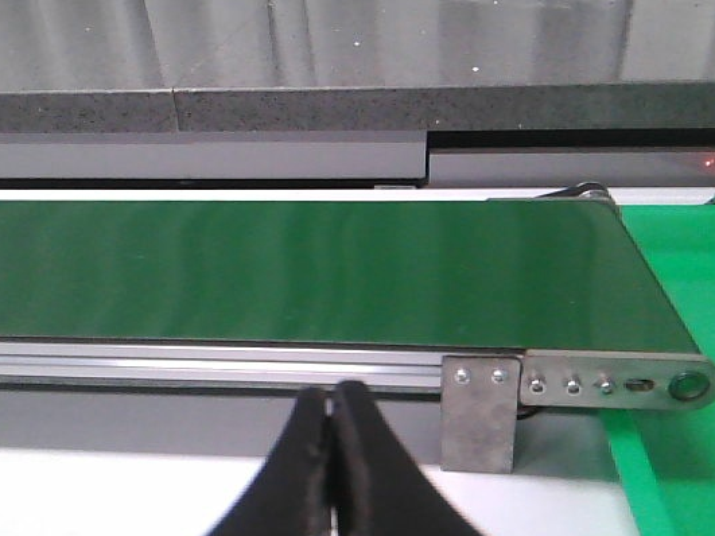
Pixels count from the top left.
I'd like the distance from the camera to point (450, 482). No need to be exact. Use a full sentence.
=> Point (450, 482) appears at a camera distance of 0.32m.
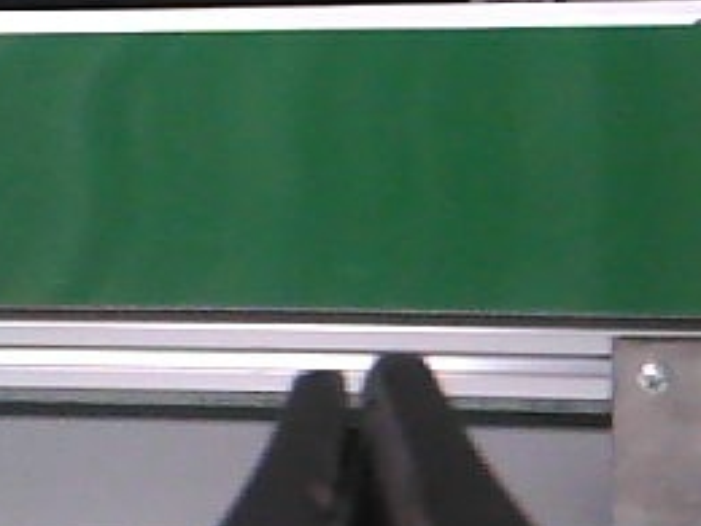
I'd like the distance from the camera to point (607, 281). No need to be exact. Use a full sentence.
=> Point (607, 281) appears at a camera distance of 0.31m.
